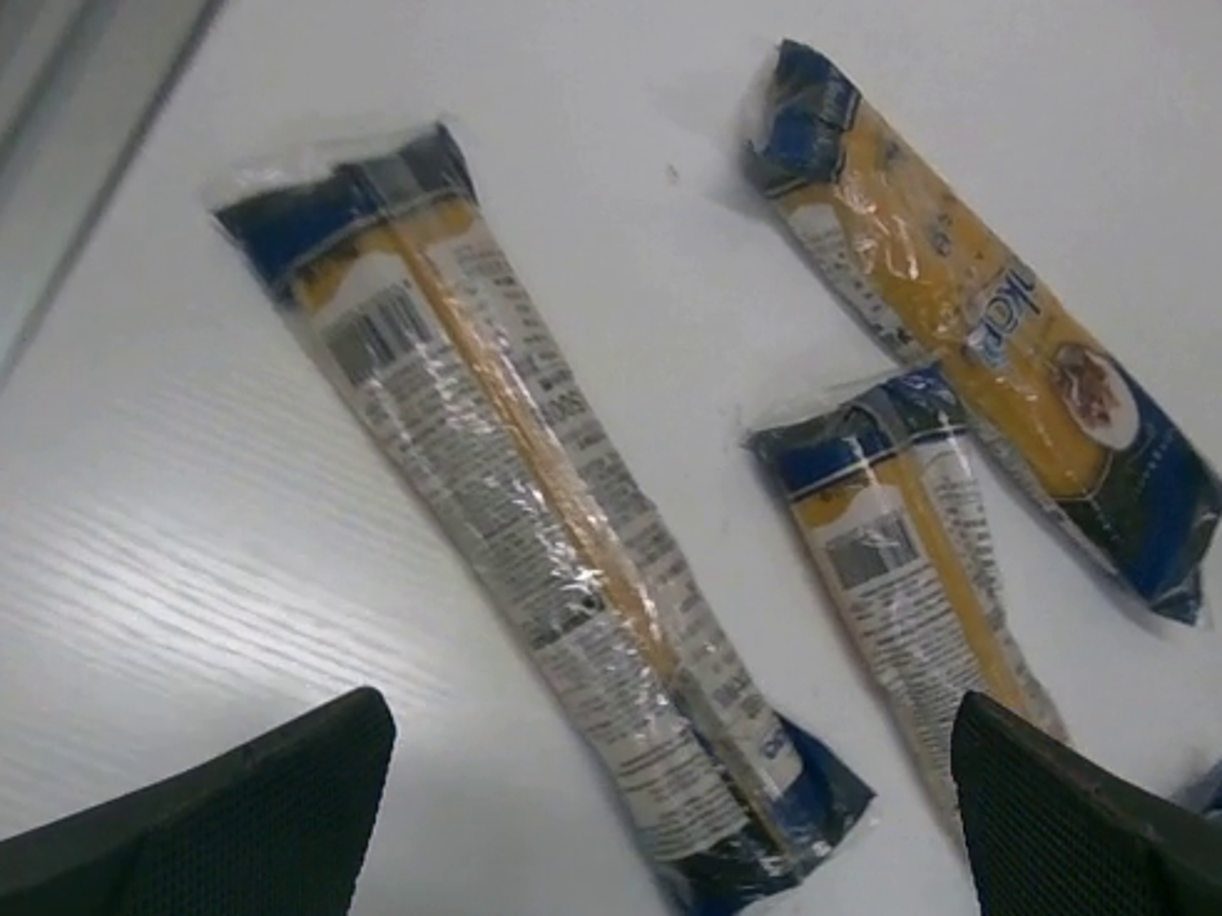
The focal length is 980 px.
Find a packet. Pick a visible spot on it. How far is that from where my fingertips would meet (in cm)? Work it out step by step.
Where the fingertips would meet: at (664, 706), depth ≈ 14.9 cm
Packet: at (374, 252), depth ≈ 29.0 cm
Ahead = object depth - fingertip depth = 29.0 - 14.9 = 14.1 cm
Right of the fingertips ≈ -9.2 cm
Down from the fingertips ≈ -11.9 cm
Total distance = √(ahead² + right² + down²) = √(14.1² + (-9.2)² + (-11.9)²) = 20.6 cm
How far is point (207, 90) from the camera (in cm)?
30.8
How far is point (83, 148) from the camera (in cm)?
30.3
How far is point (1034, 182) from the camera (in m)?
0.448
